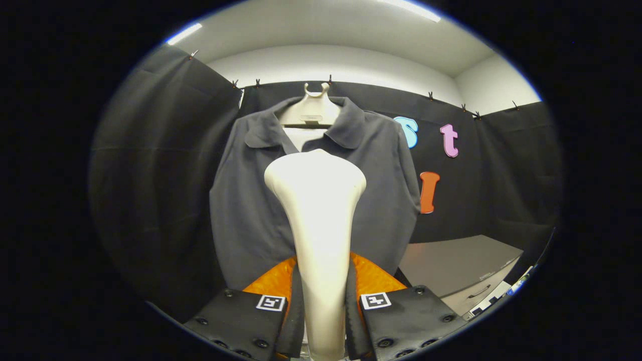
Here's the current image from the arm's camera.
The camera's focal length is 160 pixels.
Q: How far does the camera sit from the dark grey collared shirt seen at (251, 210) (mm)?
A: 314 mm
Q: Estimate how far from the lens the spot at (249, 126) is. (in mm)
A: 342 mm
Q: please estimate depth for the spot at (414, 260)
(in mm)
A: 382 mm
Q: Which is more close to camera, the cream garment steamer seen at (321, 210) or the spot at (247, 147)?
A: the cream garment steamer seen at (321, 210)
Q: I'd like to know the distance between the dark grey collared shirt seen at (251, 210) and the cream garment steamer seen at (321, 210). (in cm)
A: 24.8 cm
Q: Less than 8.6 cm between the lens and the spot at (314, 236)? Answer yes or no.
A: no
